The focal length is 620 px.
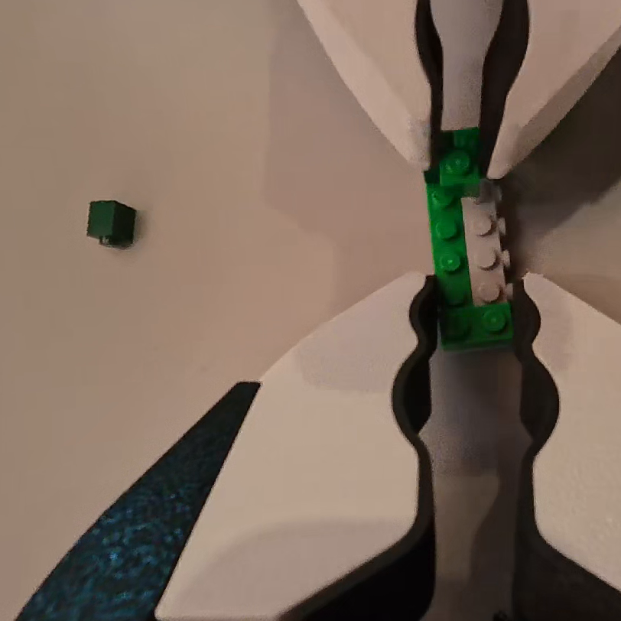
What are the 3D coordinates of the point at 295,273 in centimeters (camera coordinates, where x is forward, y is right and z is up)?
(16.7, -0.1, 0.9)

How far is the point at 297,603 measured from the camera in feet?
0.217

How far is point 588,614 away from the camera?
0.203ft

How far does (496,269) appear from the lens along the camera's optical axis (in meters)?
0.136

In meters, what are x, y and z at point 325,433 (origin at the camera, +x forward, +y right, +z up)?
(0.088, 0.003, -0.017)

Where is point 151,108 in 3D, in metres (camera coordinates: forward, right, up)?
(0.196, -0.041, 0.057)

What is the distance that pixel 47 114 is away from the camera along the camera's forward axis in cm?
21.2

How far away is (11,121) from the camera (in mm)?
218

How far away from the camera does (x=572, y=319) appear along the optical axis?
102 mm

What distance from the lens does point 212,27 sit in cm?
19.2

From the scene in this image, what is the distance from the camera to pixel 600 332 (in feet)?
0.320

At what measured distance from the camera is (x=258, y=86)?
7.15 inches
